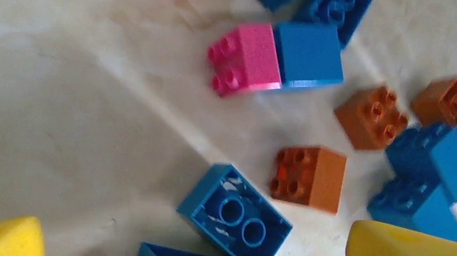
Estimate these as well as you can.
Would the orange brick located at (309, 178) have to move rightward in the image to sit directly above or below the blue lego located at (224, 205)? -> No.
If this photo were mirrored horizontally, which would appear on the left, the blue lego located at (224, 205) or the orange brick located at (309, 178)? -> The orange brick.
